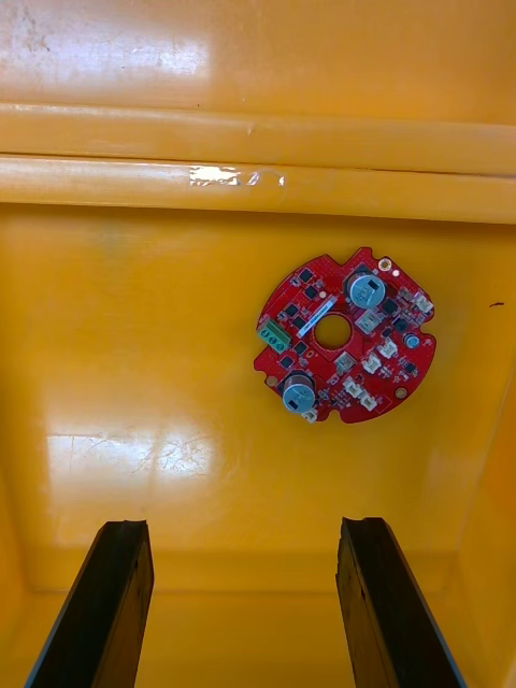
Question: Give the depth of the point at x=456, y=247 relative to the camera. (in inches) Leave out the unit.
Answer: 8.4

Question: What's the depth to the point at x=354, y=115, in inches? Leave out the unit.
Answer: 7.5

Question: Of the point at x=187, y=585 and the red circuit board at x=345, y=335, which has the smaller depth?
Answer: red circuit board at x=345, y=335

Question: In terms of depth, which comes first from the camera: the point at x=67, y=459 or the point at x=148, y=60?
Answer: point at x=148, y=60

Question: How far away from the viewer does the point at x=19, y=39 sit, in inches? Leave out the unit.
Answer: 6.9

